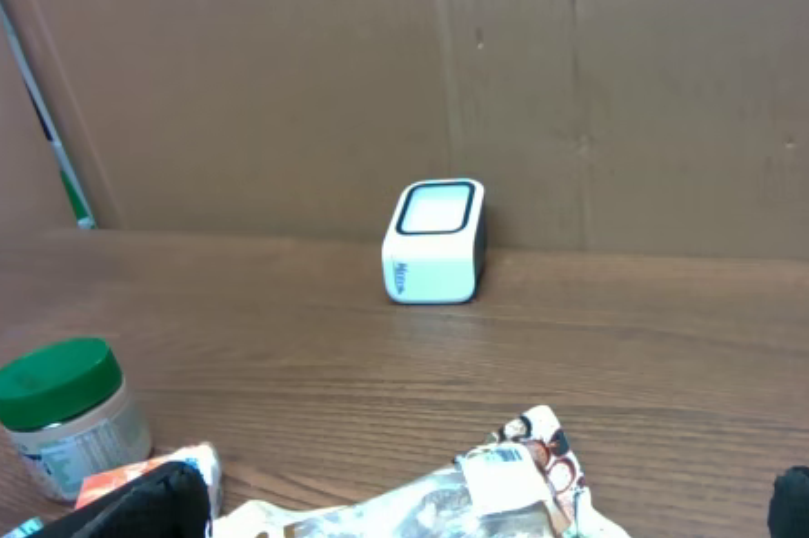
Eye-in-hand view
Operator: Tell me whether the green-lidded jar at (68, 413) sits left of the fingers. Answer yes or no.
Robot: yes
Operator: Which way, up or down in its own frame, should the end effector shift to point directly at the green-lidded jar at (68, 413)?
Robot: down
